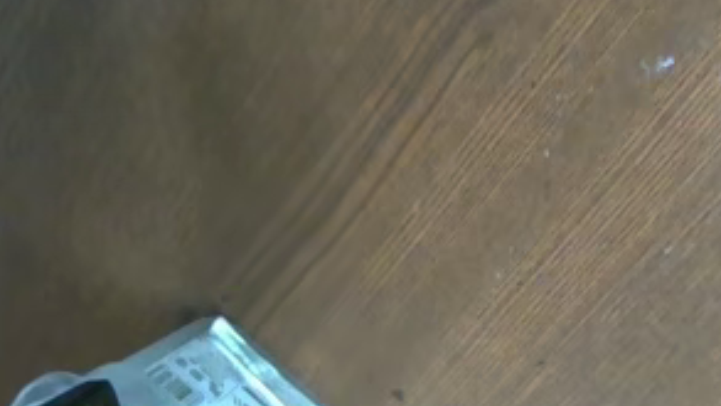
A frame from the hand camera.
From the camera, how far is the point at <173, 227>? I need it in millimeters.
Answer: 383 millimeters
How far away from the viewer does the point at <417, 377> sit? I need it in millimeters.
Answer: 354 millimeters
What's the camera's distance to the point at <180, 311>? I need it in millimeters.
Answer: 393 millimeters
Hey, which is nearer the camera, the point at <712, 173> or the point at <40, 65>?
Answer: The point at <712, 173>
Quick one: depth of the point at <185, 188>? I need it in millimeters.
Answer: 376 millimeters
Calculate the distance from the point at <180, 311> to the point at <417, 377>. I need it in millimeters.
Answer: 115 millimeters
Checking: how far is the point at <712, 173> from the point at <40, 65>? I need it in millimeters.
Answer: 300 millimeters
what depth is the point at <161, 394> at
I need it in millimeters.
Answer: 313 millimeters
